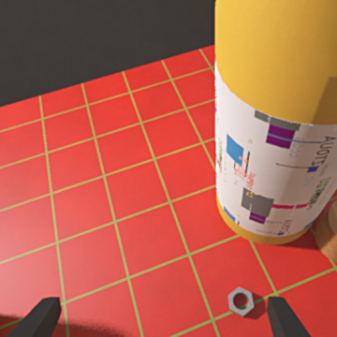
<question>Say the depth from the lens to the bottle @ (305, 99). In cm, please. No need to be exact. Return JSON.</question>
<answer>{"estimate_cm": 8}</answer>
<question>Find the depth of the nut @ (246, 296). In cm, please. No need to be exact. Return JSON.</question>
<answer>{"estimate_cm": 17}</answer>
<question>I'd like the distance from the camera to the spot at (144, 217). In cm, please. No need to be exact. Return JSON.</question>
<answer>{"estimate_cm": 21}</answer>
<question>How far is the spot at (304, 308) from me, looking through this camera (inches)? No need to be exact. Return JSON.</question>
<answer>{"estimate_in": 6}</answer>
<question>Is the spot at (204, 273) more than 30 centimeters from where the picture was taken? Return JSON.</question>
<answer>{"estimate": false}</answer>
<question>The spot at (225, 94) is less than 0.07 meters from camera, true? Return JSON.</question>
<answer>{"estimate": false}</answer>
